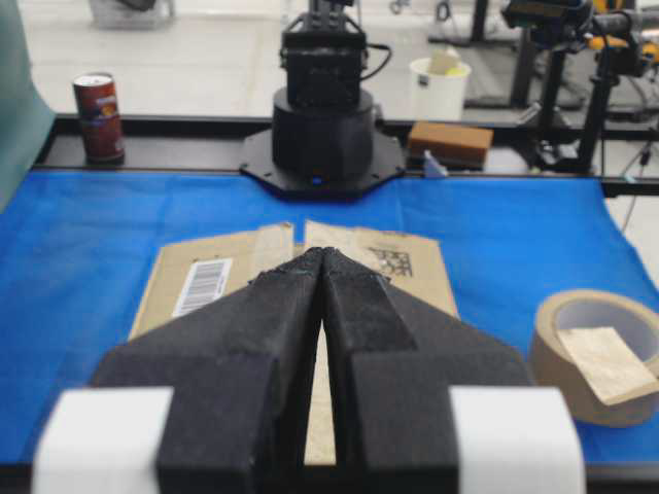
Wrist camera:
Question: Given 60 inches, is point [377, 133] nearer the camera than that?
A) Yes B) No
Answer: A)

Question: What distance is the red can located at [99, 115] from the camera at?
A) 24 inches B) 34 inches
Answer: B)

Question: Is point [59, 369] less than 14 inches away from where the picture was taken?
A) Yes B) No
Answer: B)

Question: What depth would a depth sensor at the camera report for point [270, 301]?
A) 4 inches B) 1 inch C) 2 inches
Answer: A)

Question: Point [478, 413] and point [151, 253]: which is further from the camera?
A) point [478, 413] B) point [151, 253]
Answer: B)

Question: Which one is deeper in the image, point [563, 39] or point [153, 394]?
A) point [153, 394] B) point [563, 39]
Answer: B)

